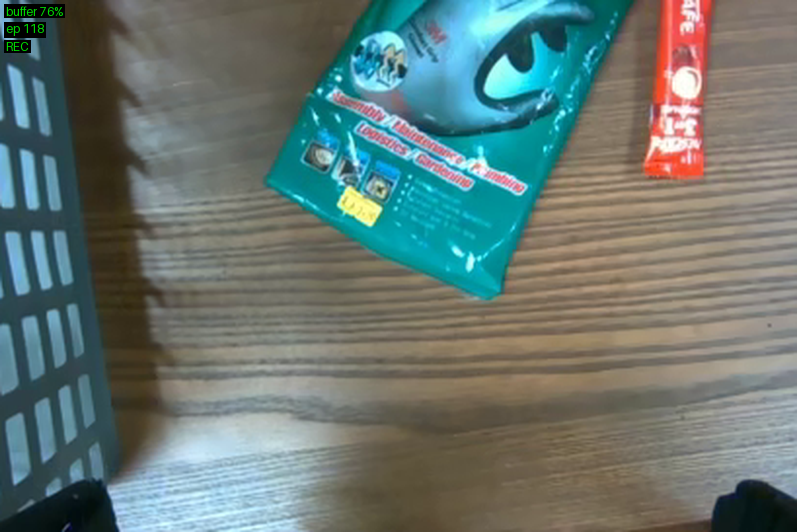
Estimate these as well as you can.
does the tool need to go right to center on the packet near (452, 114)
yes
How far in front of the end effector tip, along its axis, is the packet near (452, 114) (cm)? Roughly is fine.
27 cm ahead.
